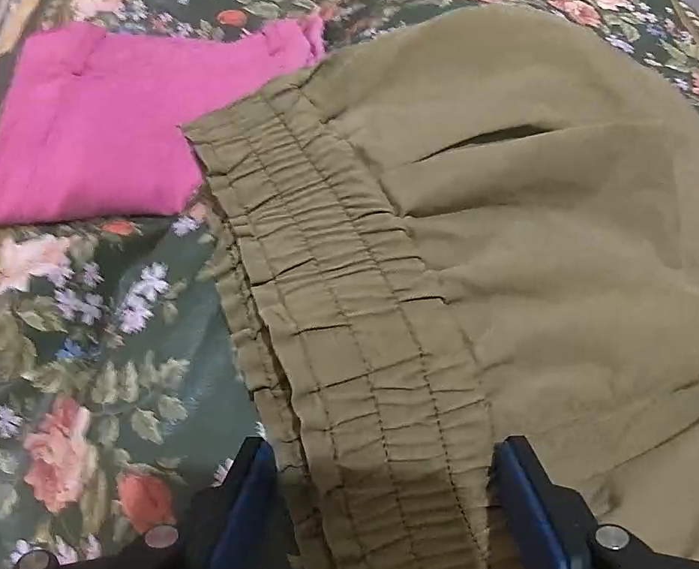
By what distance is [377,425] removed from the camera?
10.8 centimetres

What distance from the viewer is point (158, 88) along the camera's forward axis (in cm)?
28.5

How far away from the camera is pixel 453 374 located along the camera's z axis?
113mm

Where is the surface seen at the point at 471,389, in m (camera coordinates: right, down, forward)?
(0.031, 0.026, 0.111)

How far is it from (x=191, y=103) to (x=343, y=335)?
24.3 cm

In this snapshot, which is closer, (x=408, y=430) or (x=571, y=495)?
(x=571, y=495)

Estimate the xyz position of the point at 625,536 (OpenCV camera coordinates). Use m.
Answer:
(0.051, 0.046, 0.064)

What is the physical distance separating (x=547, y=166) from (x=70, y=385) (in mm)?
231

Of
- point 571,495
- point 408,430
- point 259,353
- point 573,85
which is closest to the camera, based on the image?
point 571,495

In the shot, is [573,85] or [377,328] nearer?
[377,328]

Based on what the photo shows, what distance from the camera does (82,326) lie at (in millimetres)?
223

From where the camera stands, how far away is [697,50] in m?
0.338

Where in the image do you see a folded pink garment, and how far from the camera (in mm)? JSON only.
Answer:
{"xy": [104, 125], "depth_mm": 260}

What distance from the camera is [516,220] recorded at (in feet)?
0.489

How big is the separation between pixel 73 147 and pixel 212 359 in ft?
0.676

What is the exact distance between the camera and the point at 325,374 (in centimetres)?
11.5

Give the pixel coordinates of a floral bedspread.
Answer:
[97, 328]

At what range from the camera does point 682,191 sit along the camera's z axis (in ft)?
0.661

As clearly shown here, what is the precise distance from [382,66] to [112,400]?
16.6 centimetres
